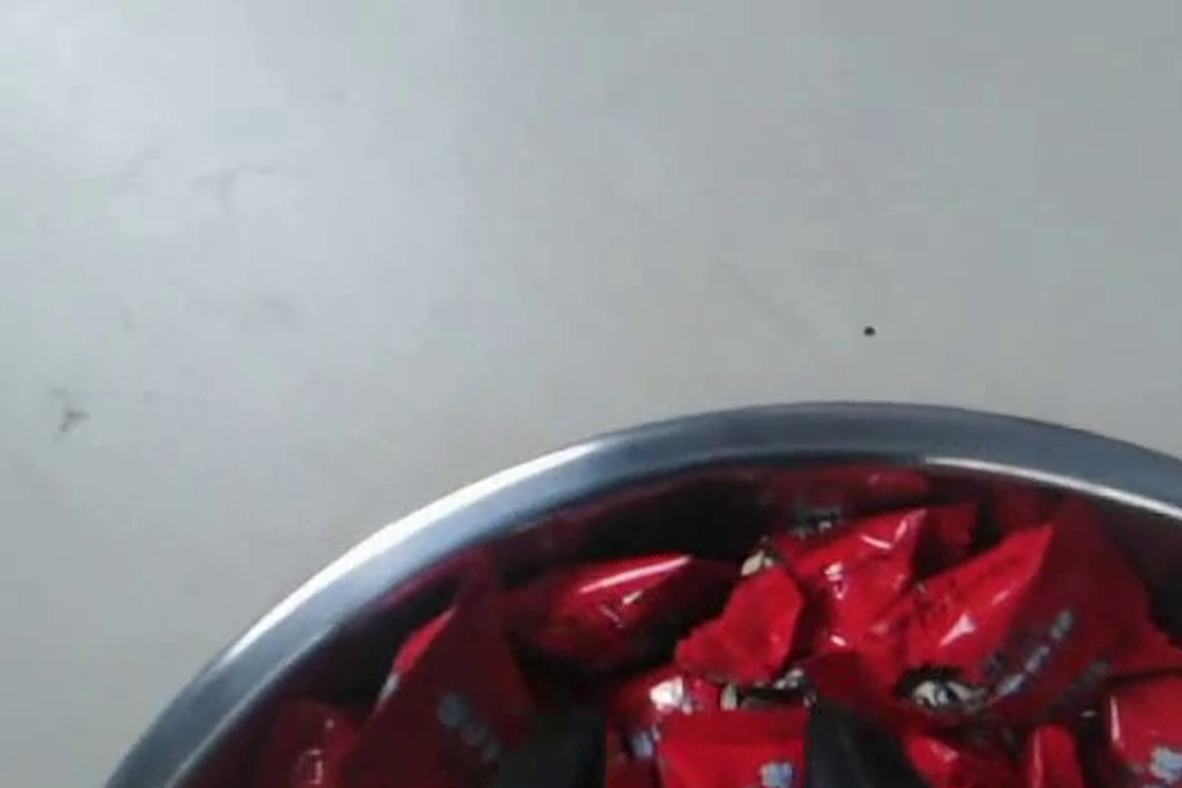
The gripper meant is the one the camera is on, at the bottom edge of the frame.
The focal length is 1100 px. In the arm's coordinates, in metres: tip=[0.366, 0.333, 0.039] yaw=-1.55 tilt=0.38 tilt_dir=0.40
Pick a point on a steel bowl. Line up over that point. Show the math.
Steel bowl: at (685, 481)
Spot straight below the gripper: (736, 720)
Error right in the picture ~ -0.007 m
Error up in the picture ~ 0.032 m
Picture right, in the arm's axes = (cos(yaw), sin(yaw)) = (cos(-1.55), sin(-1.55)) = (0.021, -1.000)
Picture up, in the arm's axes = (-sin(yaw), cos(yaw)) = (1.000, 0.021)
Move = error right * picture right + error up * picture up = -0.007 * (0.021, -1.000) + 0.032 * (1.000, 0.021) = (0.032, 0.008) m
Target = tip + move = (0.366, 0.333) + (0.032, 0.008) = (0.398, 0.341) m
Distance to move = sqrt(0.032**2 + 0.008**2) = 0.033 m
Lined up before moving (within 0.02 m)? 0.033 >= 0.02, so no
